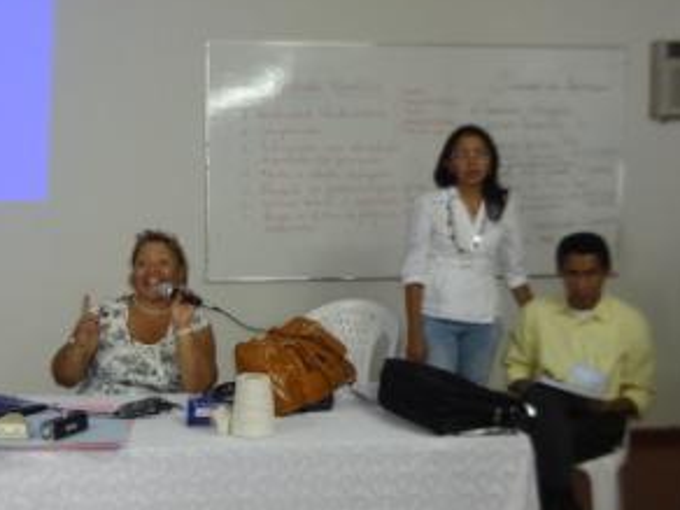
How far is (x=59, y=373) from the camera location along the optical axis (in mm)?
2618

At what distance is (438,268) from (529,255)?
1.26 meters

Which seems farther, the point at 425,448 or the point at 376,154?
the point at 376,154

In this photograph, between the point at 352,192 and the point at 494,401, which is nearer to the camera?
the point at 494,401

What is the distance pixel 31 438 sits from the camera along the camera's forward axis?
205 cm

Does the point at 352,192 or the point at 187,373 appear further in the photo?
the point at 352,192

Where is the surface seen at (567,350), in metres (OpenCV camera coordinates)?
(0.72, 0.31, 3.15)

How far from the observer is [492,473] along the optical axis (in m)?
2.18

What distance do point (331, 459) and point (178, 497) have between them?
347 mm

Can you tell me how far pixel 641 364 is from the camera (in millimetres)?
3145

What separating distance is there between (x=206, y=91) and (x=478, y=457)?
2415mm

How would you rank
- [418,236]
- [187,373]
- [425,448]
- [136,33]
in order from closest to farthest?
[425,448]
[187,373]
[418,236]
[136,33]

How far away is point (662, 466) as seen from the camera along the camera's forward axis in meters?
4.34

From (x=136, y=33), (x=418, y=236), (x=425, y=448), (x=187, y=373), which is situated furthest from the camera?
(x=136, y=33)

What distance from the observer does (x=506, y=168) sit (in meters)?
4.39

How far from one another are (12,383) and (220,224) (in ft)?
3.74

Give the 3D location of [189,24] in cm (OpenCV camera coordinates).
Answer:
(-64, -97, 408)

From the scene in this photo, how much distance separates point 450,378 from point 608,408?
0.95 m

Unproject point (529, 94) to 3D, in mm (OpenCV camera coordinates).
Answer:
(825, -703, 4407)

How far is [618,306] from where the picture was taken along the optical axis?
3.19 m

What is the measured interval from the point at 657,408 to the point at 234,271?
2113mm

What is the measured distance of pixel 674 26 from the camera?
4562mm

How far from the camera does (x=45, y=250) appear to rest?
402 centimetres
